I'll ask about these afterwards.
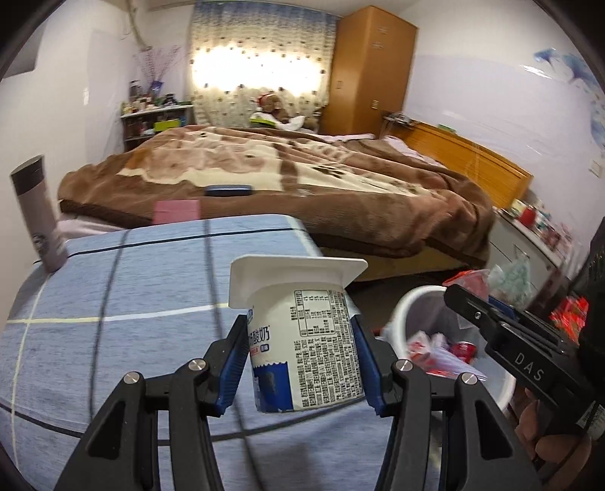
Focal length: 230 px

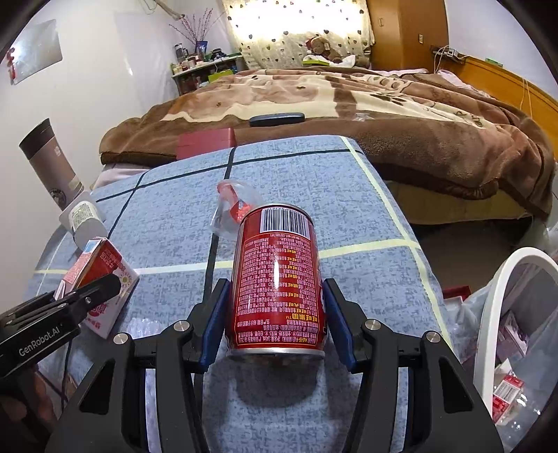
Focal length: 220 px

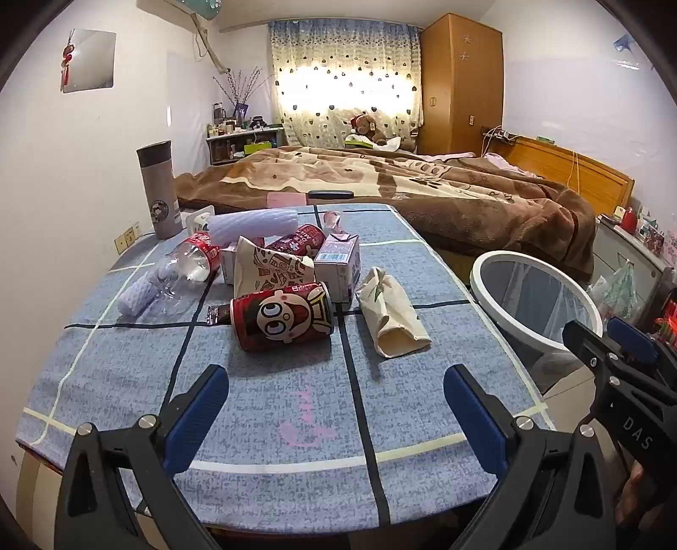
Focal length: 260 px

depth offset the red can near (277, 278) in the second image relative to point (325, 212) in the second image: -0.3 feet.
